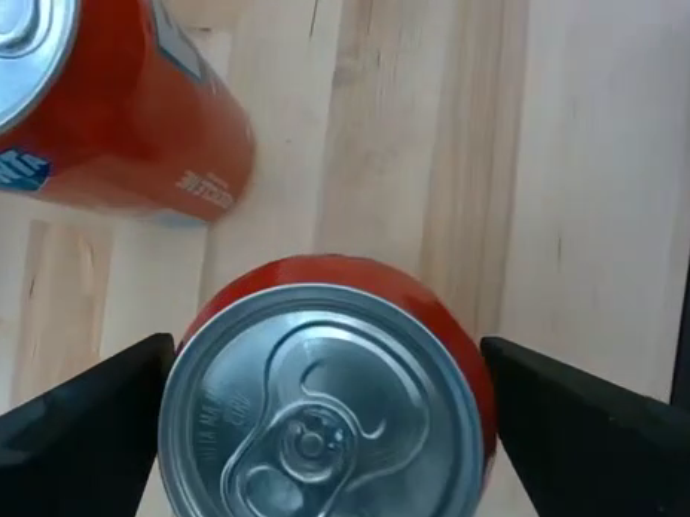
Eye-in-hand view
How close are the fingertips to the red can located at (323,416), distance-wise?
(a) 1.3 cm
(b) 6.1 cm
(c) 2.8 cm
c
